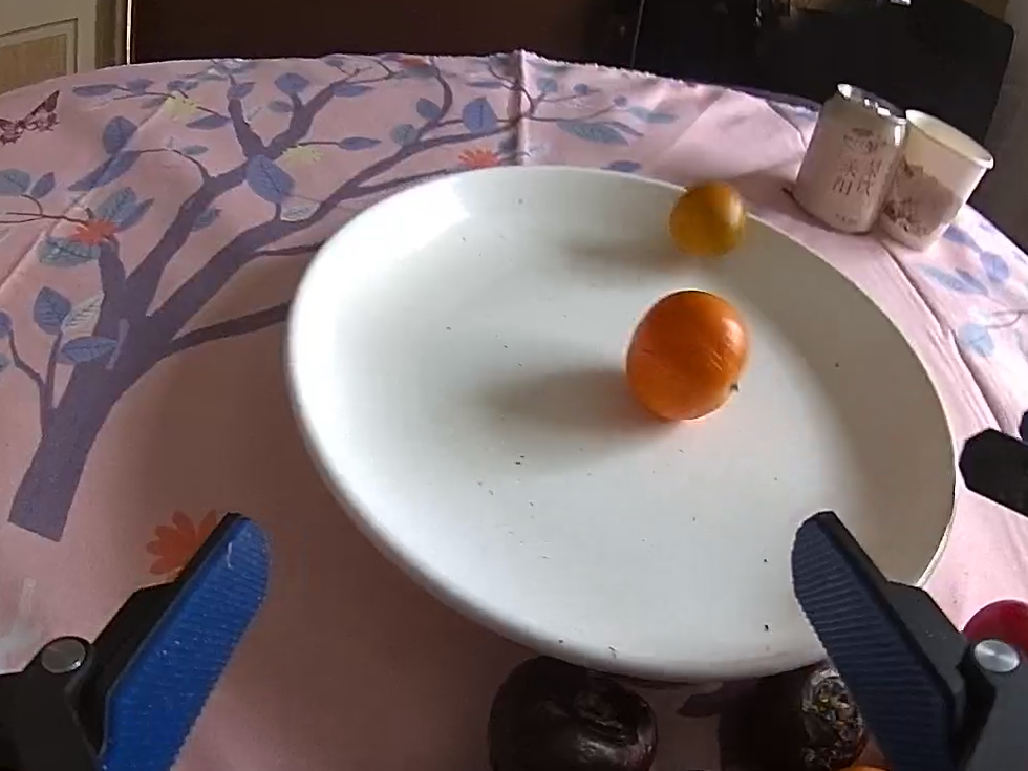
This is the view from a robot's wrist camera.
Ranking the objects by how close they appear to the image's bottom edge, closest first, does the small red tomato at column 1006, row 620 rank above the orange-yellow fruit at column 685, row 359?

Yes

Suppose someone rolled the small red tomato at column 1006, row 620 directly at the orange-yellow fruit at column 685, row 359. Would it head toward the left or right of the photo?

Left

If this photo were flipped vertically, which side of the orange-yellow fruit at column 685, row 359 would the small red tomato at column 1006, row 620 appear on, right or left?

Right

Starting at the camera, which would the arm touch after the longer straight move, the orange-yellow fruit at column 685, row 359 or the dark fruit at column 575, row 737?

The orange-yellow fruit

